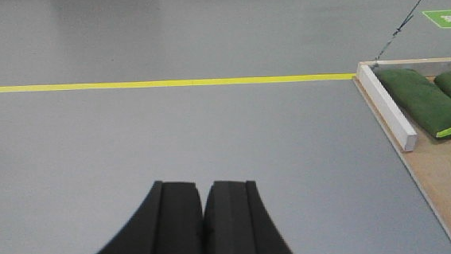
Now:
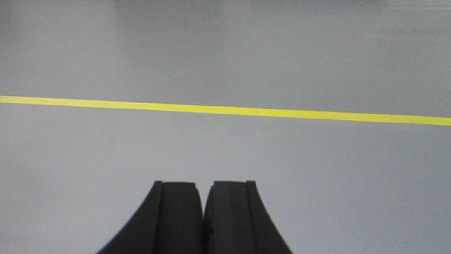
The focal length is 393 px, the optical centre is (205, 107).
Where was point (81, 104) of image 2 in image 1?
[30, 89]
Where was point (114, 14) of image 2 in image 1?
[53, 10]
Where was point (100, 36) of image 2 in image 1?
[42, 30]
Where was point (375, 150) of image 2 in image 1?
[291, 102]
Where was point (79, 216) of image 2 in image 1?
[38, 177]
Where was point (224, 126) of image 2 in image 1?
[165, 95]
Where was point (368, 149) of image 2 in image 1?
[285, 101]
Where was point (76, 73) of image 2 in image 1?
[22, 64]
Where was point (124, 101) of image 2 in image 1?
[71, 83]
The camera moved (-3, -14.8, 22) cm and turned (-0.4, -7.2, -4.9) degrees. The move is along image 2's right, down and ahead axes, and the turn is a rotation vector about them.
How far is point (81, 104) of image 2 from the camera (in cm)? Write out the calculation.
Same point in image 1: (30, 89)
Lens distortion: small
Corrected for the turn = (30, 89) rotated by (0.4, 7.2, 4.9) degrees = (88, 75)
Parallax in y = 75 − 104 = -29 px
Pixels from centre = 75 − 107 = -32 px
Depth = (focal length × move down − pixels from centre × move ahead) / parallax = (393 × (-14.8) − (-32) × 22) / (-29) = (-5816.4 − (-704)) / (-29) = -5112.4 / (-29) = 176.3 cm
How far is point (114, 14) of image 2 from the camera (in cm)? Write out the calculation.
Same point in image 1: (53, 10)
Lens distortion: small
Corrected for the turn = (53, 10) rotated by (0.4, 7.2, 4.9) degrees = (116, 1)
Parallax in y = 1 − 14 = -13 px
Pixels from centre = 1 − 107 = -106 px
Depth = (focal length × move down − pixels from centre × move ahead) / parallax = (393 × (-14.8) − (-106) × 22) / (-13) = (-5816.4 − (-2332)) / (-13) = -3484.4 / (-13) = 268.0 cm
